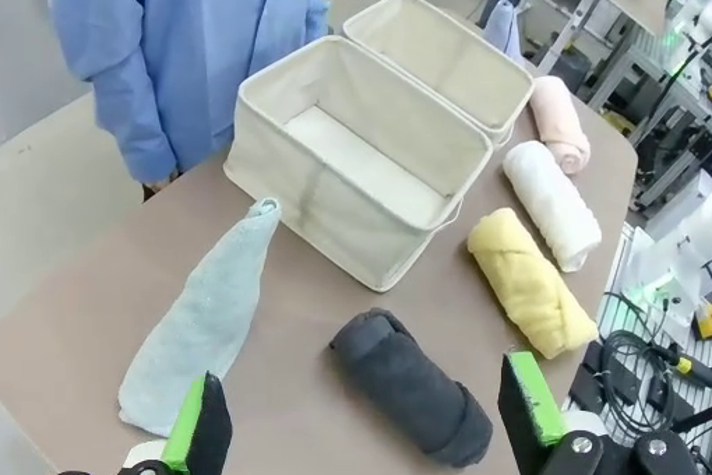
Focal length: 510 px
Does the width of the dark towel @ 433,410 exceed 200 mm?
no
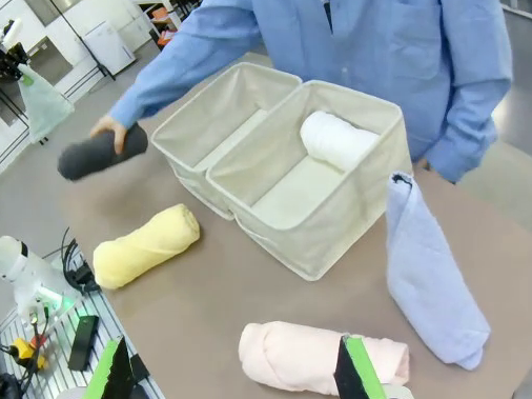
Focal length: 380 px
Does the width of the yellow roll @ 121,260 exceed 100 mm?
no
